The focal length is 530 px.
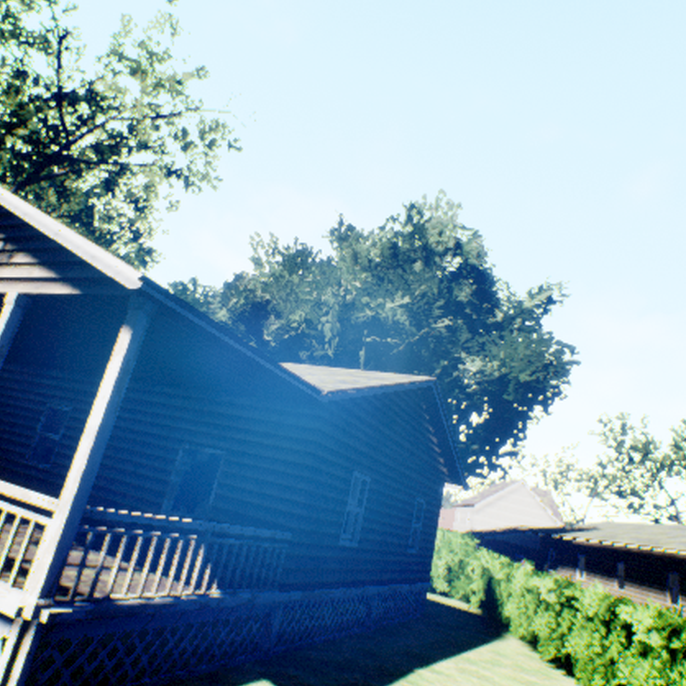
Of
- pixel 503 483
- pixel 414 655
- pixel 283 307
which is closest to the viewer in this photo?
pixel 414 655

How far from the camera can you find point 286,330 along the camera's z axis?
119 feet

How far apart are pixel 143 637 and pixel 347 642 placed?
4.91 m

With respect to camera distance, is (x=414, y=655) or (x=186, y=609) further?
(x=414, y=655)

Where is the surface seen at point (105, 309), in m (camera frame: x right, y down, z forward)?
(-3.25, -0.46, 7.02)

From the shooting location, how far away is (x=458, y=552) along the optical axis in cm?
2506

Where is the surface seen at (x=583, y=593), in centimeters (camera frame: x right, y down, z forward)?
(633, 663, 1432)

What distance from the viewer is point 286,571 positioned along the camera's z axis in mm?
9465

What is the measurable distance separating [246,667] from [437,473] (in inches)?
423

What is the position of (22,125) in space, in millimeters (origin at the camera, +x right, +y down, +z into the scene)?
(-15586, -10529, 24590)

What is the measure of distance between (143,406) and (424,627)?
10.5 meters

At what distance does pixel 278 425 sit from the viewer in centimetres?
1060

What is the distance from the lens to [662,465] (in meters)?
49.0

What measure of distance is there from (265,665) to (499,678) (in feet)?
20.1

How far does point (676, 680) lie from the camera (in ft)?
33.2

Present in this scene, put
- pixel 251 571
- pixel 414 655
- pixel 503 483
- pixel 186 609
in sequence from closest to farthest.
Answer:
pixel 186 609 → pixel 251 571 → pixel 414 655 → pixel 503 483

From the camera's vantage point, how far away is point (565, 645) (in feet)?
46.6

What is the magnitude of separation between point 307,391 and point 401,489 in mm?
7269

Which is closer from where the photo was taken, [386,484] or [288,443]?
[288,443]

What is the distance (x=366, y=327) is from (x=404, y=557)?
64.2 ft

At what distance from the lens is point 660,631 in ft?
34.9

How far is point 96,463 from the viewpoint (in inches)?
223
